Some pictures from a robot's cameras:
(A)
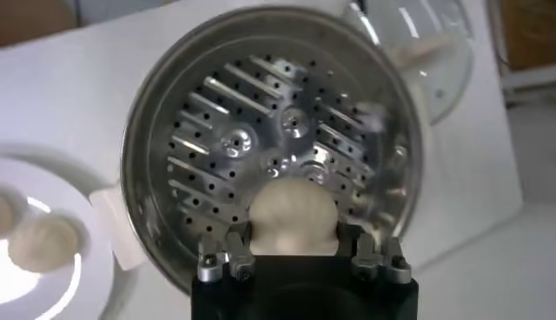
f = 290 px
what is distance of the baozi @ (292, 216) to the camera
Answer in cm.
21.8

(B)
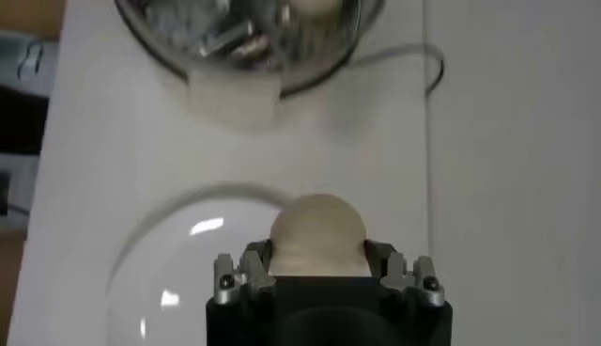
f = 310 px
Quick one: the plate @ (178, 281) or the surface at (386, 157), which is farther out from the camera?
surface at (386, 157)

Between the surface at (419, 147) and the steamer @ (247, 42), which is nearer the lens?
steamer @ (247, 42)

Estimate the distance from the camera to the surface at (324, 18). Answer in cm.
36.9

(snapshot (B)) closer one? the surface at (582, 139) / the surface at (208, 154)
surface at (208, 154)

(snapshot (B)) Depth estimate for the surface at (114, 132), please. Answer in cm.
43.9

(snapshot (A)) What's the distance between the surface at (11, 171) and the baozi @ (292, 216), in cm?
40.7

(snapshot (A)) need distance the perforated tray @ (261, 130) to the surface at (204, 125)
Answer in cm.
6.3

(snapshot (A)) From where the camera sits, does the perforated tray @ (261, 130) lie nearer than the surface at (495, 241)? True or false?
True

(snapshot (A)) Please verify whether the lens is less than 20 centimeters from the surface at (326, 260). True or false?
True

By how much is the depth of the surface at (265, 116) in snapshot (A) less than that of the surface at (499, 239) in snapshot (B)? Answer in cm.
22.9

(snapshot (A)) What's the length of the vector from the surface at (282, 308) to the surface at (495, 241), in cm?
64.2

